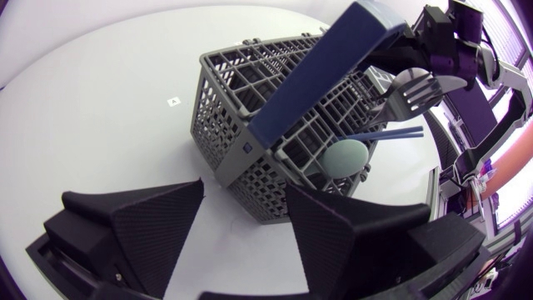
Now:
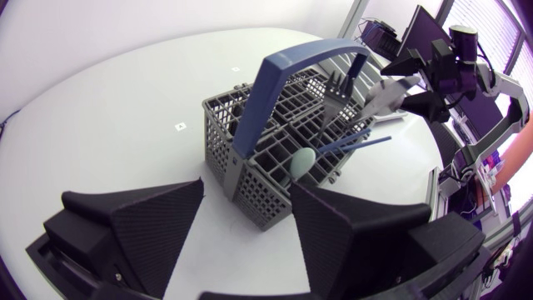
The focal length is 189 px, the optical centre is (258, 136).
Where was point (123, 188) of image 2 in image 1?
[100, 175]
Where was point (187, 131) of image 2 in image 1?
[181, 106]
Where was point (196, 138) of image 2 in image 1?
[187, 113]
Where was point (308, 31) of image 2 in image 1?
[311, 14]
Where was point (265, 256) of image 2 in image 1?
[269, 258]
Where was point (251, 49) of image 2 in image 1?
[252, 25]
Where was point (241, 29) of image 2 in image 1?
[242, 5]
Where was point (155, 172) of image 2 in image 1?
[138, 156]
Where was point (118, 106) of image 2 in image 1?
[101, 78]
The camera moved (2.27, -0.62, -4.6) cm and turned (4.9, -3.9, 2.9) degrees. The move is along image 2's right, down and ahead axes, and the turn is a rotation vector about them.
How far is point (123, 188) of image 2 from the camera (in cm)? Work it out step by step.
Match in image 1: (100, 175)
Lens distortion: too large to triangulate
Estimated depth ~ 21.8 cm
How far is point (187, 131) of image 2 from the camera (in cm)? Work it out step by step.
Match in image 1: (181, 106)
Lens distortion: too large to triangulate
Estimated depth ~ 31.3 cm
